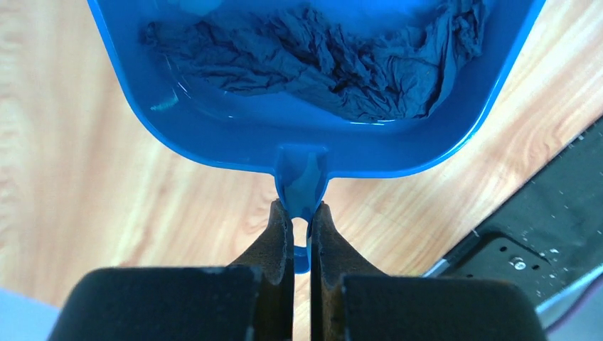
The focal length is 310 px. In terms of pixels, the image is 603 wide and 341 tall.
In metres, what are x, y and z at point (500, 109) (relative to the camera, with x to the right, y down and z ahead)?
(0.138, -0.046, 0.217)

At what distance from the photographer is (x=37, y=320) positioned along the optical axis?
0.359 meters

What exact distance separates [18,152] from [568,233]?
0.466 metres

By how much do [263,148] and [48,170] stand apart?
9.74 inches

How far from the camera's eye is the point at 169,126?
108 mm

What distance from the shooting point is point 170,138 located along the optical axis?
0.348ft

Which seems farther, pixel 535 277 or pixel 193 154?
pixel 535 277

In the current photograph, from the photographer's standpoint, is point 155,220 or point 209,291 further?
point 155,220

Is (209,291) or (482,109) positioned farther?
(482,109)

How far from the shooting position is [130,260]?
30.5cm

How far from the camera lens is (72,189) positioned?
26.6 centimetres

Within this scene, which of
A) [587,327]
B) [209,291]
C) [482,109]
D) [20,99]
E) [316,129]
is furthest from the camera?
[587,327]

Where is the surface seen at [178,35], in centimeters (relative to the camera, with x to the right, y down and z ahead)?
(-4.3, -4.7, 10.3)

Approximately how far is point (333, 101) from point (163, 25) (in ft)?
0.208

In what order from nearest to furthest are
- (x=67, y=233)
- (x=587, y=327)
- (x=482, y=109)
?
(x=482, y=109), (x=67, y=233), (x=587, y=327)

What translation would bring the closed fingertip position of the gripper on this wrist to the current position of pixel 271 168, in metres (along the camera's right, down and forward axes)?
(-0.011, -0.019, -0.037)

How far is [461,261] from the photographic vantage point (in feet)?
0.921

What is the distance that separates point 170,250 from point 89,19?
0.201 m

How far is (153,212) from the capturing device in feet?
0.902

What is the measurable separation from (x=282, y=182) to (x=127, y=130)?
0.178 meters

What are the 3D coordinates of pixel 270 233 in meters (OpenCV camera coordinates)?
(-0.012, 0.020, 0.102)

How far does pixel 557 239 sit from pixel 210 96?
30.5 cm

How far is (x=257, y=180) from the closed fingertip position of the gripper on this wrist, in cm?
11.2

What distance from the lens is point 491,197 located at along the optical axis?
0.828 ft

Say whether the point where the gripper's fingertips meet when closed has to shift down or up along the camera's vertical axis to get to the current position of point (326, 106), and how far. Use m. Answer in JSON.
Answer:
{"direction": "up", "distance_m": 0.044}

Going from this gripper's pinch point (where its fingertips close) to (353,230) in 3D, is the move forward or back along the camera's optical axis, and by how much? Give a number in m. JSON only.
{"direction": "forward", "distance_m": 0.126}

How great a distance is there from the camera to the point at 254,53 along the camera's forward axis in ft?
0.355
